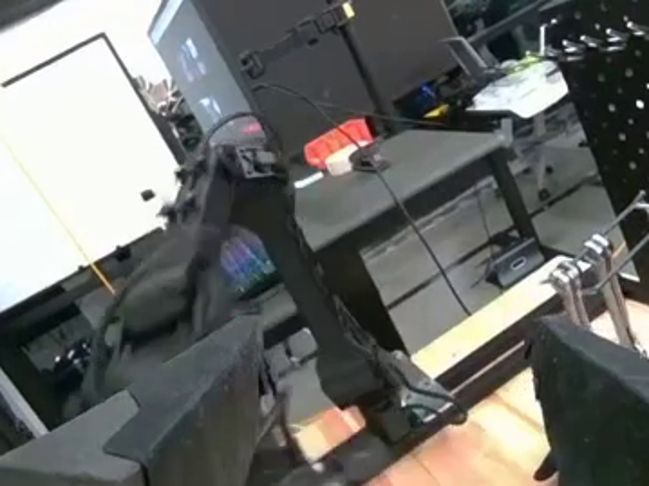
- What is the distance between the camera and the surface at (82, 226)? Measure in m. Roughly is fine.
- The surface at (82, 226) sits about 2.70m away.
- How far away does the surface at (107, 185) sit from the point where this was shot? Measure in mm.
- About 2678mm from the camera.
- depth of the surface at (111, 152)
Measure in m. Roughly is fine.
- Somewhere near 2.65m.
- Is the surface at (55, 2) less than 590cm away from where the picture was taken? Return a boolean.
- true
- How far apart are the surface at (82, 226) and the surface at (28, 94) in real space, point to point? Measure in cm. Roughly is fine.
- They're about 61cm apart.
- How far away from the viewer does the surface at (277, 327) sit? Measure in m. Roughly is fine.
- Roughly 1.03m from the viewpoint.
